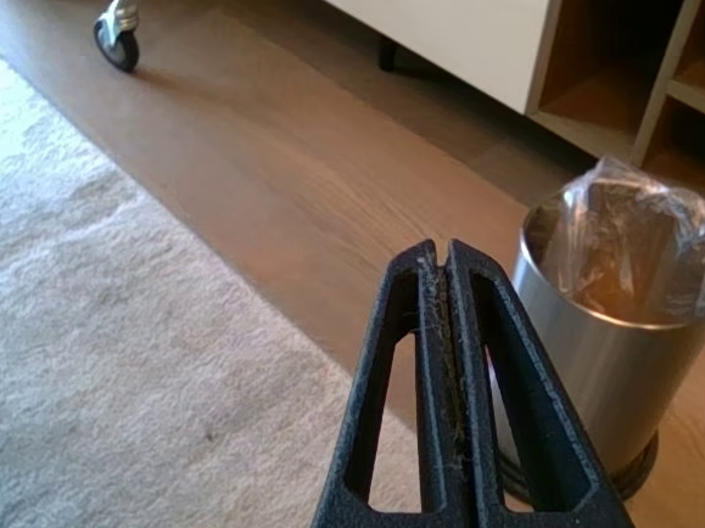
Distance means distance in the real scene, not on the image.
[INFO] straight-line distance the spot at pixel 597,22 to the spot at pixel 653,313: 53.4 cm
[INFO] straight-line distance the spot at pixel 269,361 to the spot at pixel 297,439: 12.0 cm
[INFO] the spot at pixel 96,114 observed depth: 135.8 cm
